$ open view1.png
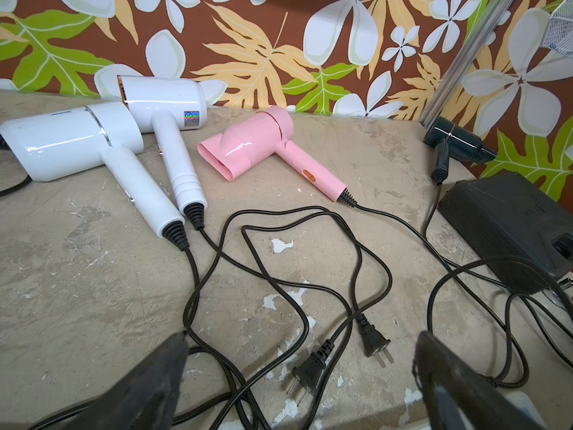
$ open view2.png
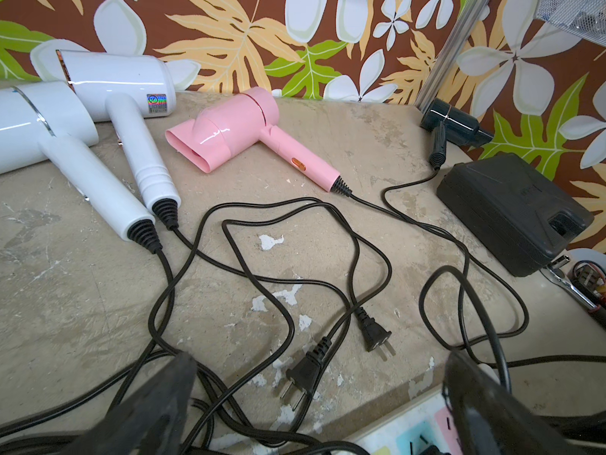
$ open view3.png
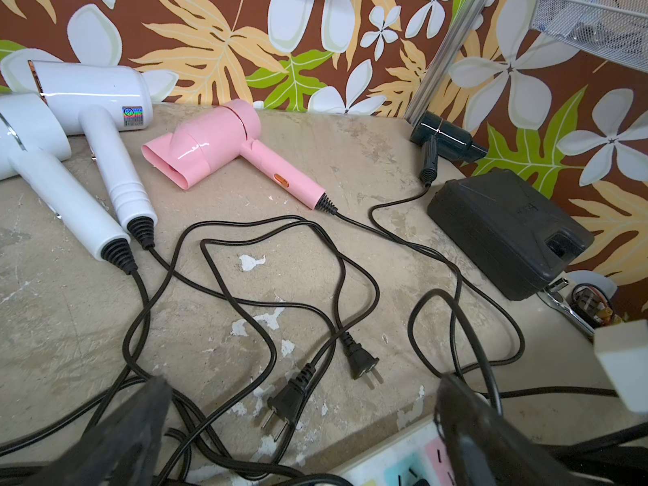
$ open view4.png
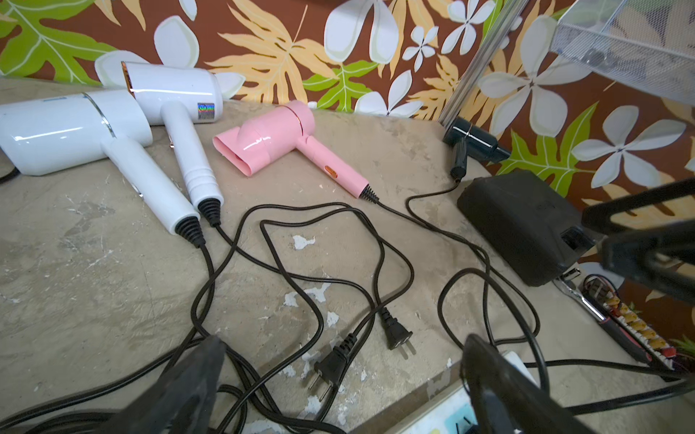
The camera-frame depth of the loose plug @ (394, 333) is 26.5 cm.
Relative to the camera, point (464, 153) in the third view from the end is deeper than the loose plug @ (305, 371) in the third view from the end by 37.2 cm.
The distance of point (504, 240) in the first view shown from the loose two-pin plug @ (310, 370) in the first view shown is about 35.4 cm.
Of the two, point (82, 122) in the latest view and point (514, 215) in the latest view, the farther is point (514, 215) in the latest view.
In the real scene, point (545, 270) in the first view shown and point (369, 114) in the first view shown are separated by 52.4 cm, point to point.
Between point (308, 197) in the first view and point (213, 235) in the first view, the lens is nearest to point (213, 235) in the first view.
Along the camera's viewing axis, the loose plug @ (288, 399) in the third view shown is 21.9 cm out.
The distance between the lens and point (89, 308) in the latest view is 20.8 cm.
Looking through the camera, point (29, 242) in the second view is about 25.3 cm away.
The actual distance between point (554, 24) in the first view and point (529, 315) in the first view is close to 45.5 cm.
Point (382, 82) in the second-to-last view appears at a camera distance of 68.6 cm.
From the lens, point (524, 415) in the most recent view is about 6.5 cm away.
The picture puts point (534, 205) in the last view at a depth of 44.9 cm.
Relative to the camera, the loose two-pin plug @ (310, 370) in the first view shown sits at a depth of 22.5 cm.
